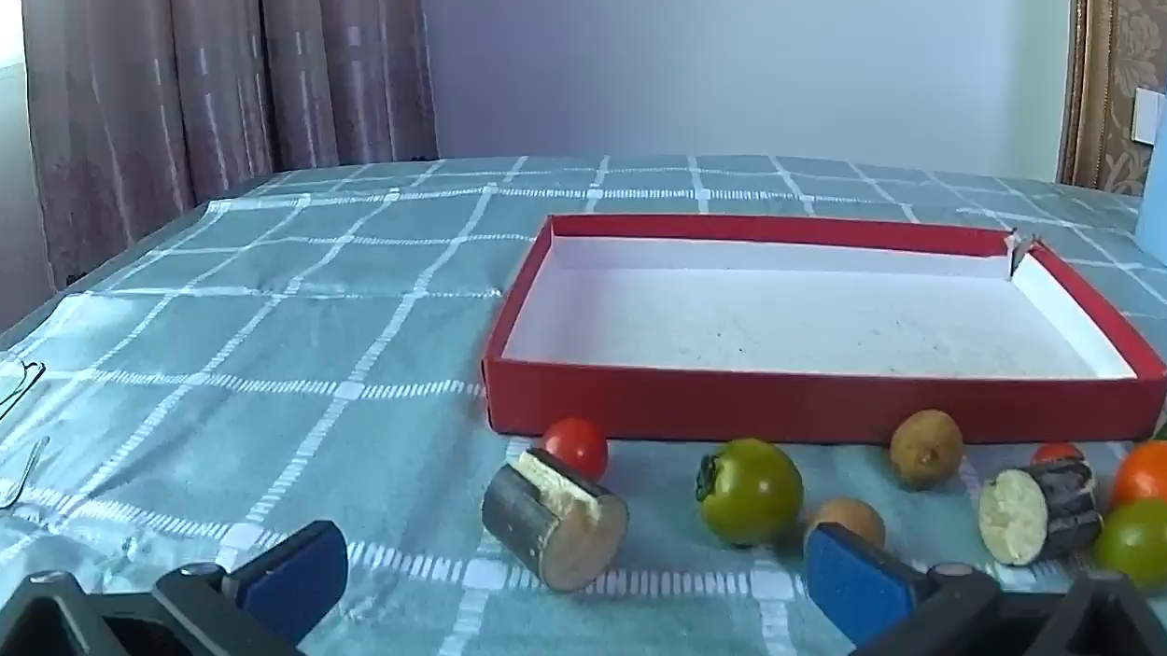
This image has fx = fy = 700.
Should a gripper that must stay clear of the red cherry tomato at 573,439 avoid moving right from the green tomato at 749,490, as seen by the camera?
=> no
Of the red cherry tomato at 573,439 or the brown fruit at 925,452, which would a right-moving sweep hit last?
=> the brown fruit
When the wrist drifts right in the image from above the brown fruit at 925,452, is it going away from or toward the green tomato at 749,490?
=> away from
